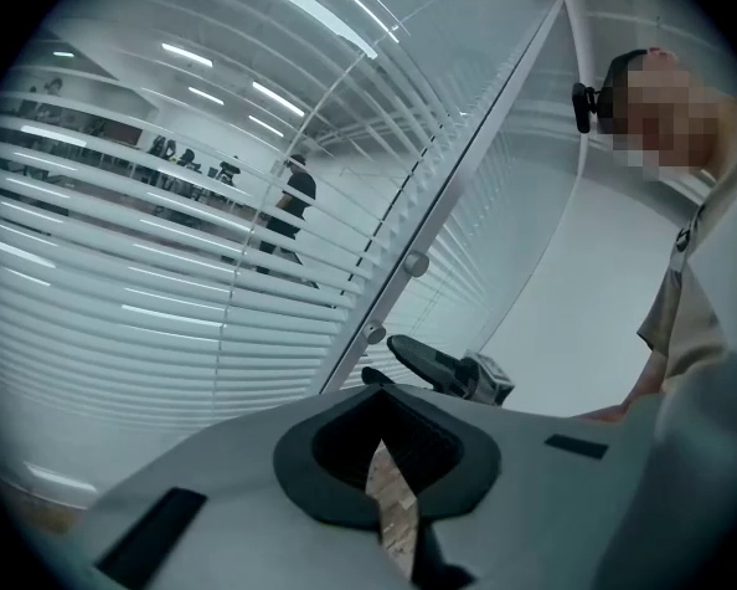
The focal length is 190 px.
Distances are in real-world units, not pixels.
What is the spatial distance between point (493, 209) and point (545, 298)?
1137mm

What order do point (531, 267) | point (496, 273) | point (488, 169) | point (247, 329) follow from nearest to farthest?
point (247, 329) < point (488, 169) < point (496, 273) < point (531, 267)

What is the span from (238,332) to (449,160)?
1.051 feet

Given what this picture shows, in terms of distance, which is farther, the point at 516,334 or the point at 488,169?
the point at 516,334

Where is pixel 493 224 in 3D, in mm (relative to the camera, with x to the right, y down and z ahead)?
(274, -157, 351)

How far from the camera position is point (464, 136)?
0.587 ft

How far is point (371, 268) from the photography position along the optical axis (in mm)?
241

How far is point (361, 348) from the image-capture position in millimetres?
259

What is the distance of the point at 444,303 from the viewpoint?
40.1cm

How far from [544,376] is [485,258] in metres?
1.175

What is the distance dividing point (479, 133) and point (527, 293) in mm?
1254

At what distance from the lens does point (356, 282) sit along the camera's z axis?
0.800 feet

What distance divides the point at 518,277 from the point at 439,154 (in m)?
0.872

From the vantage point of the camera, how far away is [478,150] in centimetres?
18.9

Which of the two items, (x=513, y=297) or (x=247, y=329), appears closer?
(x=247, y=329)

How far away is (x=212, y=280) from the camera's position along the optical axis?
0.152 m

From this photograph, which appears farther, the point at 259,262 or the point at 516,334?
the point at 516,334

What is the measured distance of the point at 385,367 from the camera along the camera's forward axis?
0.374 m

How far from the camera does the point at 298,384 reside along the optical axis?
24.5 cm

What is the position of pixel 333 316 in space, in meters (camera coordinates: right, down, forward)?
(-0.046, 0.028, 0.243)

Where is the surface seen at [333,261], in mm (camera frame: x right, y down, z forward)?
(-40, -38, 207)

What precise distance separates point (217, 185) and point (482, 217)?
1.317 ft

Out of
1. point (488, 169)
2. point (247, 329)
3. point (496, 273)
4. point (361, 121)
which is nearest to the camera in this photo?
point (361, 121)
